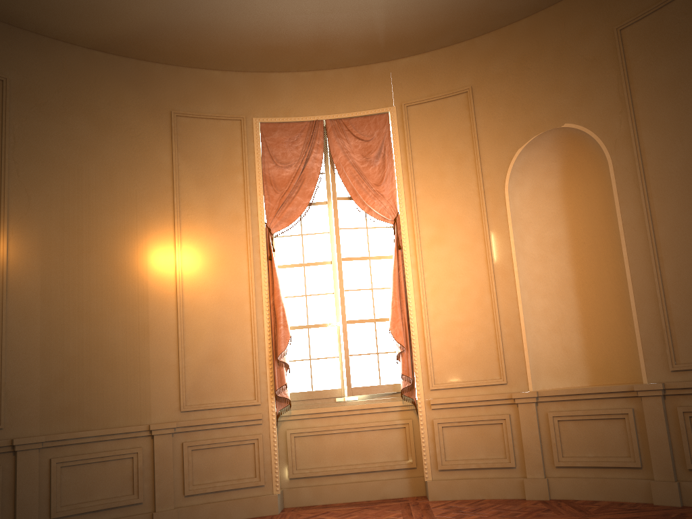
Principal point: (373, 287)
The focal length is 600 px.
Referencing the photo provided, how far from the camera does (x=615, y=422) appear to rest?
4.75 m

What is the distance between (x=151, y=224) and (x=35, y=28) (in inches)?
73.4

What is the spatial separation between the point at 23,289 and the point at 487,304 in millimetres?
3851

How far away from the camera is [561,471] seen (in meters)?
4.98

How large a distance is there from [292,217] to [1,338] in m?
2.65

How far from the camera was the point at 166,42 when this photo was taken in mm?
5420

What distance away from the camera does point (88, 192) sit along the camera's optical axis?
5184mm

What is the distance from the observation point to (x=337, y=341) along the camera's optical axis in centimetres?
586

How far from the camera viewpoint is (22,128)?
492 centimetres

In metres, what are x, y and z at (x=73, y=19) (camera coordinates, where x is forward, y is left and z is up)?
(4.99, 2.50, 2.23)

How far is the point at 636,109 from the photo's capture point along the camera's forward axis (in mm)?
4781

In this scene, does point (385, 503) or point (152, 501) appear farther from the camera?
point (385, 503)

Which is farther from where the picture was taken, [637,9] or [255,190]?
[255,190]

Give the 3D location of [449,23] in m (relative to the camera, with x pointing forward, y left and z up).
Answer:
(5.51, -0.70, 2.42)

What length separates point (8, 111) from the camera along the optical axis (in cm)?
484

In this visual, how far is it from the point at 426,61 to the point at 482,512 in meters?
4.20

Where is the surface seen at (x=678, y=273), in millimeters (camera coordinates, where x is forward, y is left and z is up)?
(4475, -2279, 103)

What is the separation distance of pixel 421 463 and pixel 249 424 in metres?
1.66

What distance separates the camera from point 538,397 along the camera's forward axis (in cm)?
511

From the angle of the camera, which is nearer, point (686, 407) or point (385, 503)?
point (686, 407)

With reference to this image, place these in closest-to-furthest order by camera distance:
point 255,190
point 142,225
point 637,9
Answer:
1. point 637,9
2. point 142,225
3. point 255,190

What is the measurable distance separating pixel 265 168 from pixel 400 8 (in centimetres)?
193

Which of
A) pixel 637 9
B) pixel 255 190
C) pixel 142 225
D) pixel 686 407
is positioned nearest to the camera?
pixel 686 407
